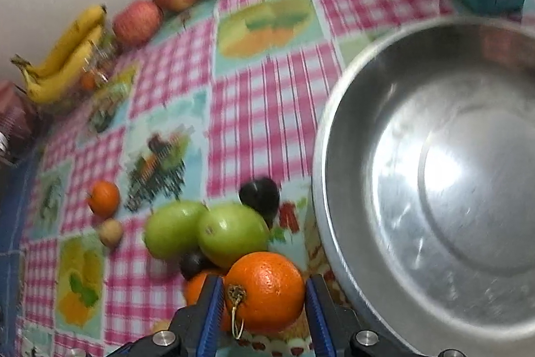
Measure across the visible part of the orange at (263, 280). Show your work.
Actual span: about 3.3 cm
Edges: (262, 251), (267, 332)
Span in the image = sqrt((267 - 262)^2 + (332 - 251)^2) = 81 px
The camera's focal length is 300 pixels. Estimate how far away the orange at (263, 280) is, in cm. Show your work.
Depth = focal length * actual span / span in the image = 300 * 3.3 / 81 = 12.2 cm
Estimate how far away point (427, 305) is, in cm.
14.0
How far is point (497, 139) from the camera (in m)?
0.14
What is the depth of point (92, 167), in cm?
33.1
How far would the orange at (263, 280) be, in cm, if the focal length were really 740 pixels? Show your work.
Depth = focal length * actual span / span in the image = 740 * 3.3 / 81 = 30.1 cm
